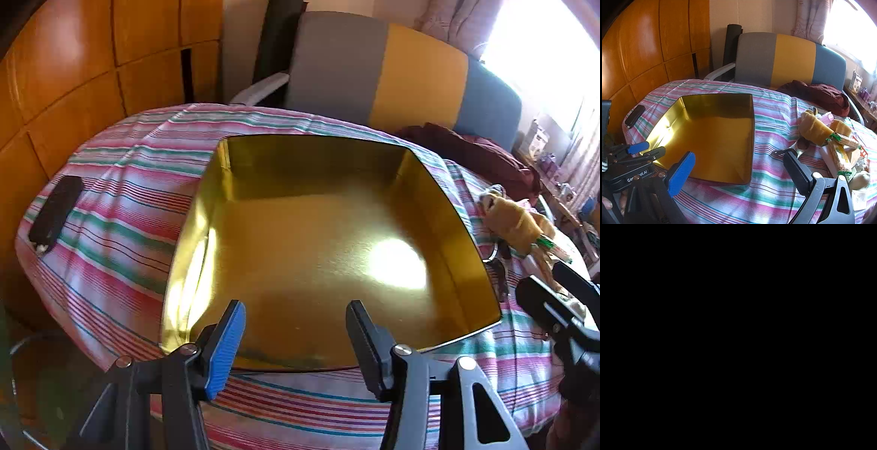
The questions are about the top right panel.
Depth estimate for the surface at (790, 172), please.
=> 8.6 centimetres.
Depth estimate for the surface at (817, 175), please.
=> 6.0 centimetres.
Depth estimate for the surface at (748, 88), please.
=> 43.0 centimetres.
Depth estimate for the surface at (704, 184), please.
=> 16.5 centimetres.
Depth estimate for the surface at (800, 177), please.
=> 6.8 centimetres.
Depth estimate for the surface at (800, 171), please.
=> 7.0 centimetres.
